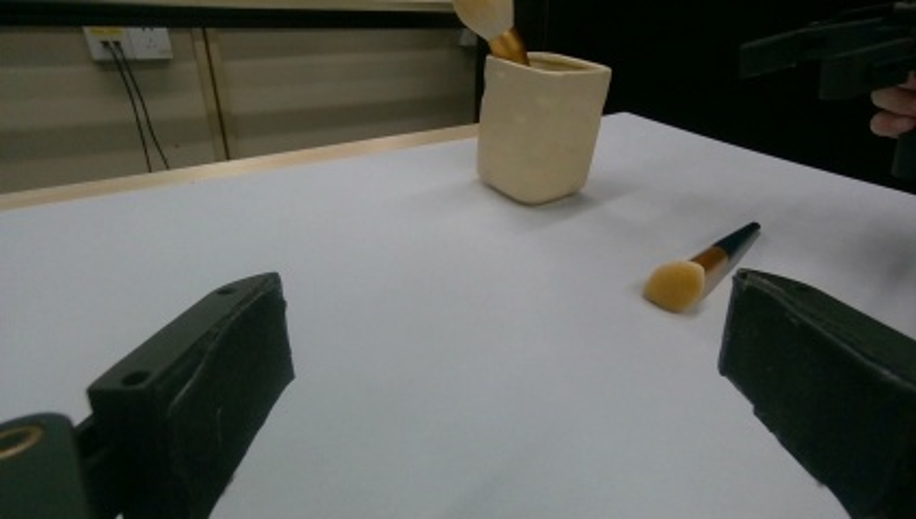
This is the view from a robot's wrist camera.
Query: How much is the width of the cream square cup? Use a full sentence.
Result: Edge to edge, the cream square cup spans 3.9 in.
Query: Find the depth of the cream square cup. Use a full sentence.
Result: Measured from the camera, the cream square cup is 14.0 in away.
